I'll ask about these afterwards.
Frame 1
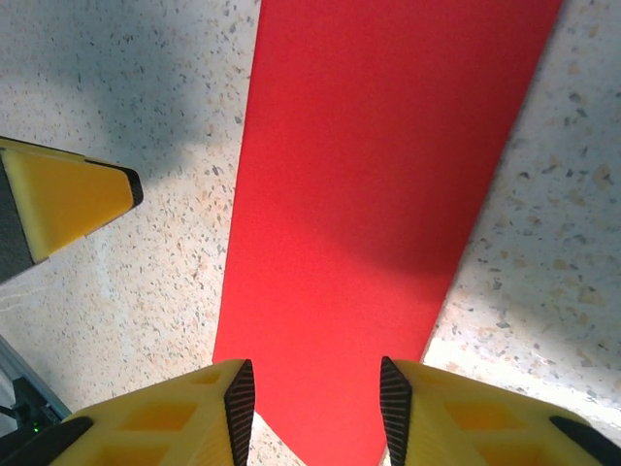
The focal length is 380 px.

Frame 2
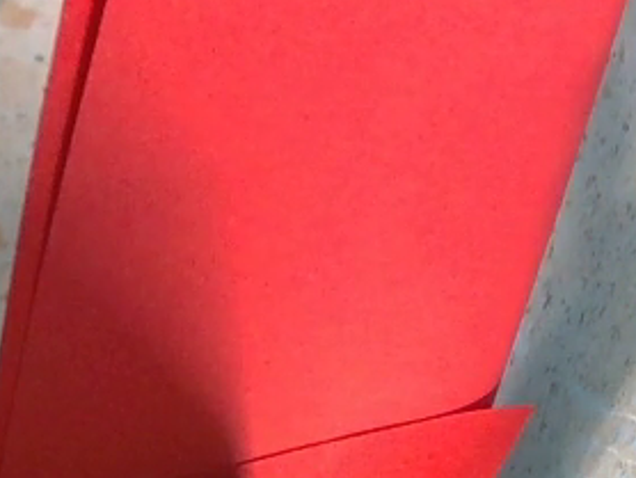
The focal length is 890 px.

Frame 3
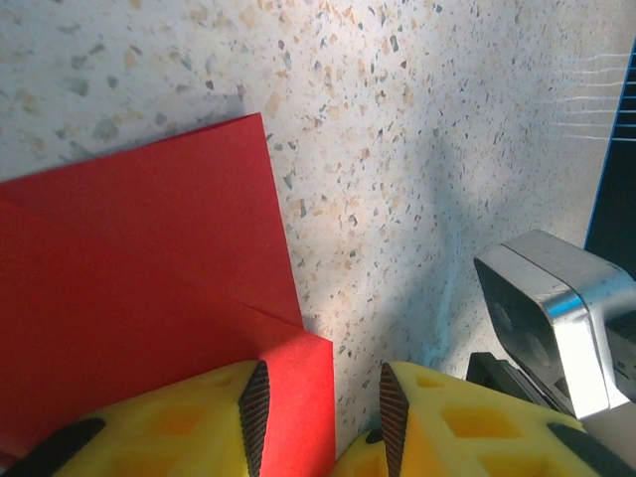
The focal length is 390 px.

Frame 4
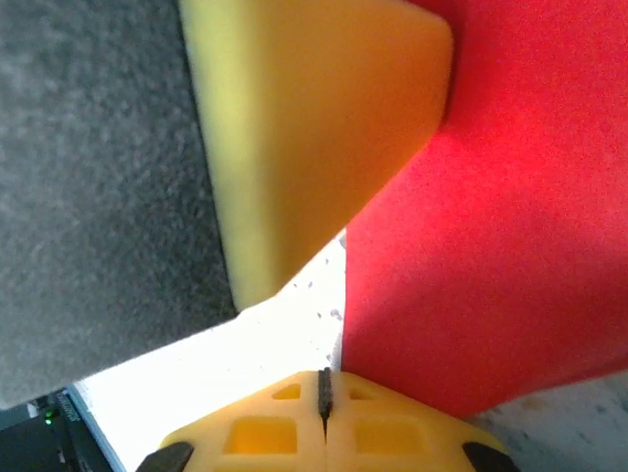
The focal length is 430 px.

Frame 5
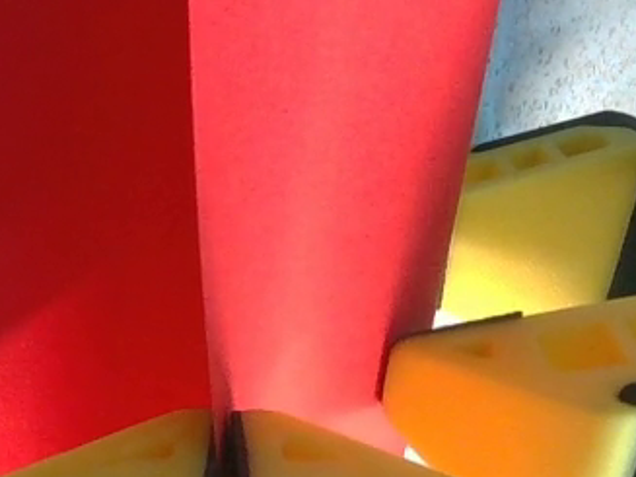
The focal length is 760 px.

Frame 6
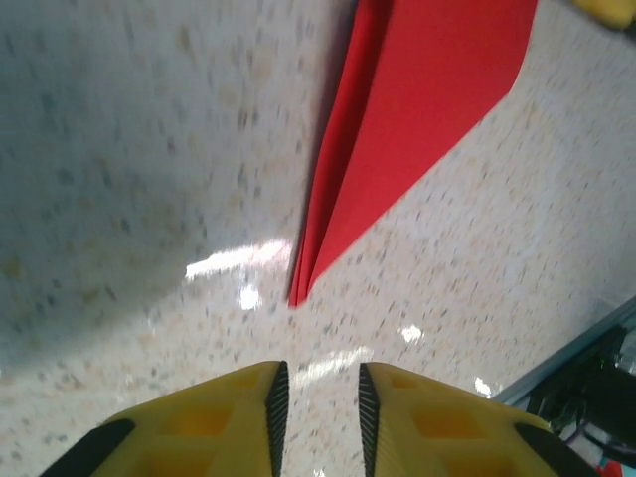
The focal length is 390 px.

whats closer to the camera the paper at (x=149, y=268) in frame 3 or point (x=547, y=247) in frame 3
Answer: Looking at the paper at (x=149, y=268) in frame 3 and point (x=547, y=247) in frame 3, the camera sits closer to the paper at (x=149, y=268) in frame 3.
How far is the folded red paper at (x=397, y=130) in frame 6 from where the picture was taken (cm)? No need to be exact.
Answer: From where the picture was taken, the folded red paper at (x=397, y=130) in frame 6 is about 14 cm away.
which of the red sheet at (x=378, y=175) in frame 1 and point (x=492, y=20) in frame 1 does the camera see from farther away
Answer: From the camera's viewpoint, the farther of the red sheet at (x=378, y=175) in frame 1 and point (x=492, y=20) in frame 1 is the red sheet at (x=378, y=175) in frame 1.
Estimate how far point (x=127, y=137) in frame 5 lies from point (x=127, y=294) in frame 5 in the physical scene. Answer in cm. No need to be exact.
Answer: From point (x=127, y=294) in frame 5 to point (x=127, y=137) in frame 5 it is 2 cm.
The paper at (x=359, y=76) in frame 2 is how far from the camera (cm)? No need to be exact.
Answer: The distance between the lens and the paper at (x=359, y=76) in frame 2 is 8 cm.
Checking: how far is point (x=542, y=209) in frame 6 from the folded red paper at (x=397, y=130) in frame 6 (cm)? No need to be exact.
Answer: In the real scene, point (x=542, y=209) in frame 6 and the folded red paper at (x=397, y=130) in frame 6 are separated by 14 cm, point to point.
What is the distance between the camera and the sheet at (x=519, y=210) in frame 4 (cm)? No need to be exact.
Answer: The estimated depth of the sheet at (x=519, y=210) in frame 4 from the camera is 6 cm.
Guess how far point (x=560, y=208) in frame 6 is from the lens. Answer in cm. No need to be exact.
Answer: The distance from the camera to point (x=560, y=208) in frame 6 comes out to 25 cm.
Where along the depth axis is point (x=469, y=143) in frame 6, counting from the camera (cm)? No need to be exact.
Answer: Judging by eye, point (x=469, y=143) in frame 6 is 17 cm from the camera.
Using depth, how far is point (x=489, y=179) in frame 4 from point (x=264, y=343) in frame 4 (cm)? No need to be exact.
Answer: distance from point (x=489, y=179) in frame 4 to point (x=264, y=343) in frame 4 is roughly 8 cm
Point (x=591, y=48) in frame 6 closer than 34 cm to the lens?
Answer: yes
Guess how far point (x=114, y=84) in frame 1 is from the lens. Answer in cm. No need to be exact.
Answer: Point (x=114, y=84) in frame 1 has a depth from the camera of 21 cm.
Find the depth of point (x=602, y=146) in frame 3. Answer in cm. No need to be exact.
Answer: The image puts point (x=602, y=146) in frame 3 at a depth of 44 cm.
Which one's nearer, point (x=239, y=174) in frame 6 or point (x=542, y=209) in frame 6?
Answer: From the camera's viewpoint, the closer of point (x=239, y=174) in frame 6 and point (x=542, y=209) in frame 6 is point (x=239, y=174) in frame 6.
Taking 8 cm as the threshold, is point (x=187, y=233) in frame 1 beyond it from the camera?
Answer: yes
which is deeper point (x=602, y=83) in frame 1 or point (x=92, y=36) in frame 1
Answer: Checking point (x=602, y=83) in frame 1 against point (x=92, y=36) in frame 1, the farther from the camera turns out to be point (x=92, y=36) in frame 1.
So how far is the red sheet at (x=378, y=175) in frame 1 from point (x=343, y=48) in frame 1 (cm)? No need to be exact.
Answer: The estimated distance from point (x=343, y=48) in frame 1 to the red sheet at (x=378, y=175) in frame 1 is 4 cm.
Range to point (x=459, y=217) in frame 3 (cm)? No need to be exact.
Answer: The distance from the camera to point (x=459, y=217) in frame 3 is 17 cm.
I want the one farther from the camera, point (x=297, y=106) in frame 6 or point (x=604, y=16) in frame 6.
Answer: Given point (x=297, y=106) in frame 6 and point (x=604, y=16) in frame 6, the farther one from the lens is point (x=604, y=16) in frame 6.
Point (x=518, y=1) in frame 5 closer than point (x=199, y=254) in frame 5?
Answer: no
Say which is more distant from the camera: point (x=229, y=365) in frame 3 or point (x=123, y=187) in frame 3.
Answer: Of the pair point (x=229, y=365) in frame 3 and point (x=123, y=187) in frame 3, the one farther out is point (x=229, y=365) in frame 3.
